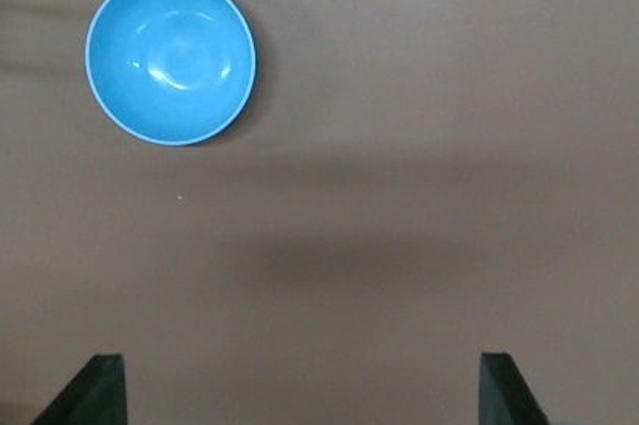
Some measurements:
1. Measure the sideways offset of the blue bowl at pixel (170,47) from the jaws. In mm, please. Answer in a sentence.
Measured sideways from the fingers, the position of the blue bowl at pixel (170,47) is 135 mm to the left.
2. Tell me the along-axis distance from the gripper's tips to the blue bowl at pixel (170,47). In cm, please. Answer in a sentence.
To be level with the blue bowl at pixel (170,47), the gripper must still advance 35.3 cm.
